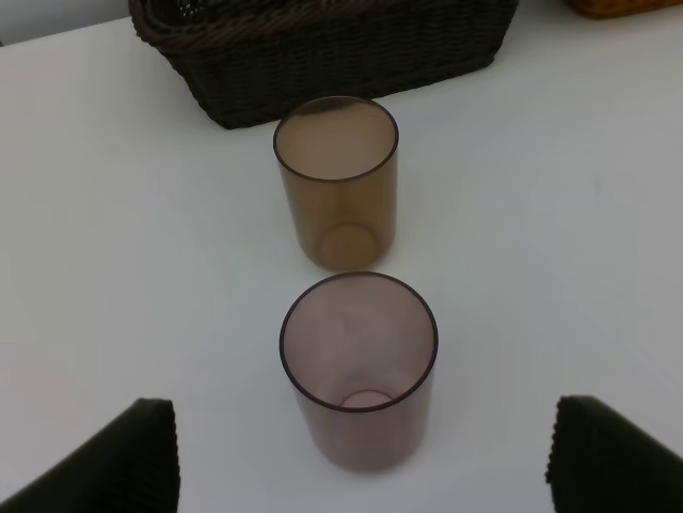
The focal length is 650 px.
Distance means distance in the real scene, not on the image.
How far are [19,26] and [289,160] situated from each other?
1.266ft

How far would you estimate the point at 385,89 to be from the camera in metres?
0.517

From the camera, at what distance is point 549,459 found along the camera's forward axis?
34.4cm

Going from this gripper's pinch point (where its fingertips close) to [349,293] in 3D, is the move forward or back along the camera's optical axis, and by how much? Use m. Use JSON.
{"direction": "forward", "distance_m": 0.187}

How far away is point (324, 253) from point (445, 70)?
8.32 inches

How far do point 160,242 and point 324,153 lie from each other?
5.20 inches

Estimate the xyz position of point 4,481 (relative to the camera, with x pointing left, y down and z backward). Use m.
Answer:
(0.183, 0.117, -0.348)

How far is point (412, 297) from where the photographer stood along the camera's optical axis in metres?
0.295

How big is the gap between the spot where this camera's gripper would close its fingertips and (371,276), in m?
0.179

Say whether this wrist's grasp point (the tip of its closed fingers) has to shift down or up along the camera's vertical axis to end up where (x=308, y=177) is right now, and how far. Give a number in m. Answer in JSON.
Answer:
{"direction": "up", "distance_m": 0.074}

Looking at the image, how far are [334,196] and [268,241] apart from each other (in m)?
0.107

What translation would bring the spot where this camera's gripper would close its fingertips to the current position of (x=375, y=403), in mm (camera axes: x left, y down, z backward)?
(-12, 49, -235)

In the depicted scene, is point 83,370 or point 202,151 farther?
point 202,151

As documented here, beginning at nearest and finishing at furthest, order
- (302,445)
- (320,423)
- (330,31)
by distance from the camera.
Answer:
(320,423)
(302,445)
(330,31)

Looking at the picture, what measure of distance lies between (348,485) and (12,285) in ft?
0.831

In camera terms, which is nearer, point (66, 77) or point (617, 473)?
point (617, 473)

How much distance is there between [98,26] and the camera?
0.592 metres

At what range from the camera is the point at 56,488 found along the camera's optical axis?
88 millimetres

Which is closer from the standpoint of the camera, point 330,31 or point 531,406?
point 531,406

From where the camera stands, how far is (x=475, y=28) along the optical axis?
0.492 metres

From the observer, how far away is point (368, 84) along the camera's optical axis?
50.7 cm

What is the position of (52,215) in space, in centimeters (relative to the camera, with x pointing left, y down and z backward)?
(20.6, -3.2, -45.7)

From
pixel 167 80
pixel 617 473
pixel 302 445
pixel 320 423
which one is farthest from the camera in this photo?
pixel 167 80

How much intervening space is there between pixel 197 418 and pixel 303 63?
25.5 centimetres

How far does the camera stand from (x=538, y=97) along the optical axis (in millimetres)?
516

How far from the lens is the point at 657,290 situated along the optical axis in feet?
1.313

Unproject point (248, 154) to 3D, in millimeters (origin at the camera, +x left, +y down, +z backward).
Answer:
(75, -80, -490)
